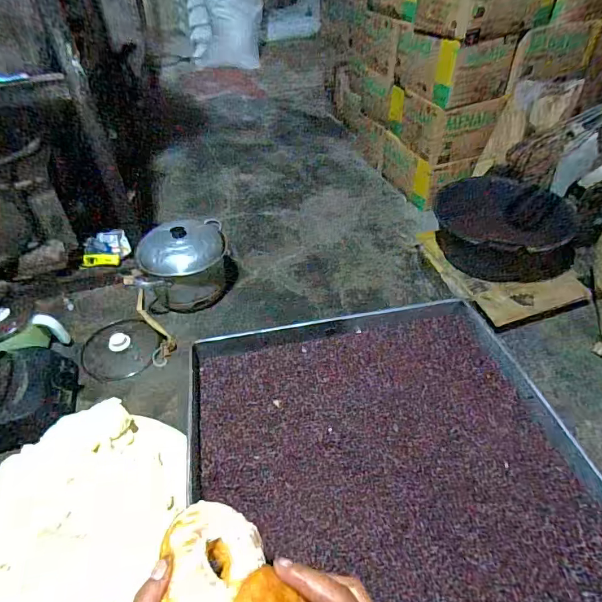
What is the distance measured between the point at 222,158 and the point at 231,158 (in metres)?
0.051

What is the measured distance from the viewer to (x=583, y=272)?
50.79 inches

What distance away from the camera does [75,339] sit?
48.50 inches

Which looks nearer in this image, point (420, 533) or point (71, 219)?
point (420, 533)

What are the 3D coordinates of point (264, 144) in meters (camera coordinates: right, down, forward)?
(-0.199, -0.844, 2.231)

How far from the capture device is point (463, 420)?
1.849ft

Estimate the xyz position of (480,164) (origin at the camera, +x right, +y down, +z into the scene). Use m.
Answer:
(0.649, -0.492, 1.495)

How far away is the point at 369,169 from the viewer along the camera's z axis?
1869mm

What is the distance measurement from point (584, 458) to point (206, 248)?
3.305ft

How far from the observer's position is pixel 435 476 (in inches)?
19.77

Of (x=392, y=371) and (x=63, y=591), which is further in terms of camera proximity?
(x=392, y=371)

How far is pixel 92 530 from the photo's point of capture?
45.2 centimetres

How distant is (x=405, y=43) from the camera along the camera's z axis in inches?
59.09

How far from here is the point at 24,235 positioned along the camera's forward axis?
1.320 metres

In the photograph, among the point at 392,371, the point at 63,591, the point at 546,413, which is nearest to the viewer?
the point at 63,591

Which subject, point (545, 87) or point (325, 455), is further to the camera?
point (545, 87)

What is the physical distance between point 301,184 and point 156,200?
631 mm

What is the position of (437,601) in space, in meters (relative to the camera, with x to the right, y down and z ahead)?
(0.138, 0.304, 0.420)

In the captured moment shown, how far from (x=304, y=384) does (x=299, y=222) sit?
1070 millimetres

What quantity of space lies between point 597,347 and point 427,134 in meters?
0.903

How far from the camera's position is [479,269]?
1290 millimetres

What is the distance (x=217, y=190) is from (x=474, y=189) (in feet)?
3.578

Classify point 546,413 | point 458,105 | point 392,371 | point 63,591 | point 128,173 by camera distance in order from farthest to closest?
point 128,173 > point 458,105 > point 392,371 > point 546,413 > point 63,591
